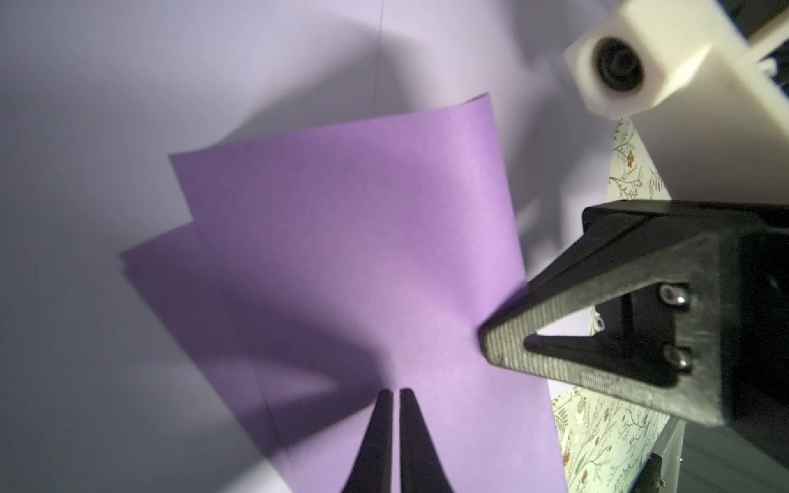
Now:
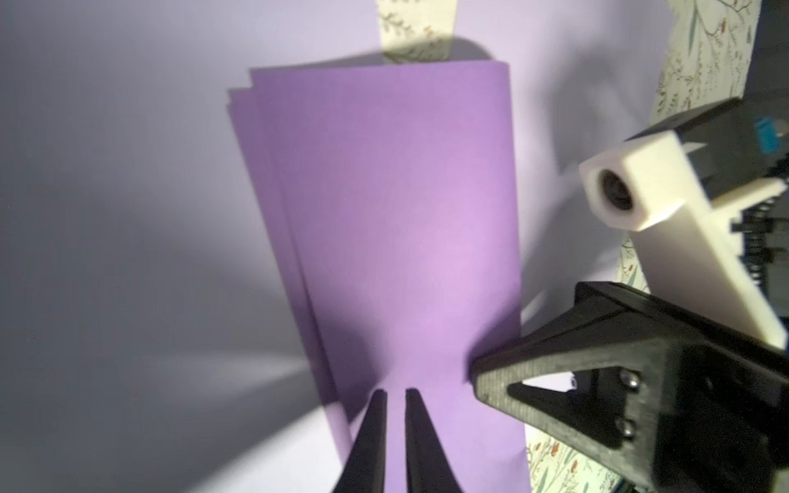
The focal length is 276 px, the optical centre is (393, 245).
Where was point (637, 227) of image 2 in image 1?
moved
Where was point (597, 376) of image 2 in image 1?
moved
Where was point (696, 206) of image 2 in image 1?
moved
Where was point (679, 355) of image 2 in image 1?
moved
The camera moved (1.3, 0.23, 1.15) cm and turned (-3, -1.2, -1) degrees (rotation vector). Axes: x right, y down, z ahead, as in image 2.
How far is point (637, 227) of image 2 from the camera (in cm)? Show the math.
Same point in image 1: it moved, so can't triangulate
Estimated depth ≈ 10.7 cm
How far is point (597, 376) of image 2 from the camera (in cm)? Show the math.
Same point in image 1: it moved, so can't triangulate
Estimated depth ≈ 12.6 cm
